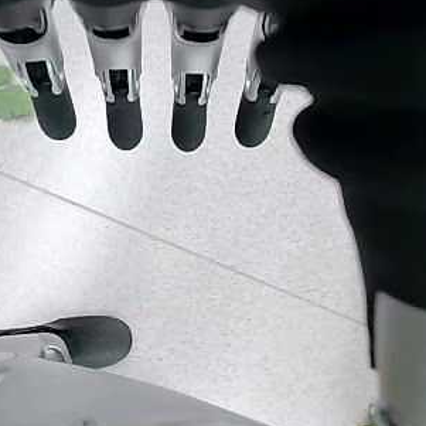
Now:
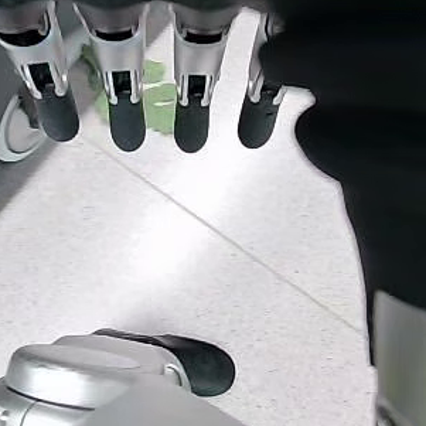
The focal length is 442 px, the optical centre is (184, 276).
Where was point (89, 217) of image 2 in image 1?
out of view
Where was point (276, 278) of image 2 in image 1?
[153, 240]
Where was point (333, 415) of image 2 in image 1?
[229, 350]
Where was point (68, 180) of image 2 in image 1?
out of view
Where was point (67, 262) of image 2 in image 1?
out of view
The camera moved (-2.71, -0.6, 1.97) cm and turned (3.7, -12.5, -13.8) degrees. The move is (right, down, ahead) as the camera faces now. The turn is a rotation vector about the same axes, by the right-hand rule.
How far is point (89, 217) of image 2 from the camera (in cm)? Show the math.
Same point in image 1: out of view, so can't triangulate
Depth by eye: about 63.4 cm
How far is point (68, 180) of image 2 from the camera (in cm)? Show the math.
Same point in image 1: out of view, so can't triangulate
Depth by eye: about 65.1 cm
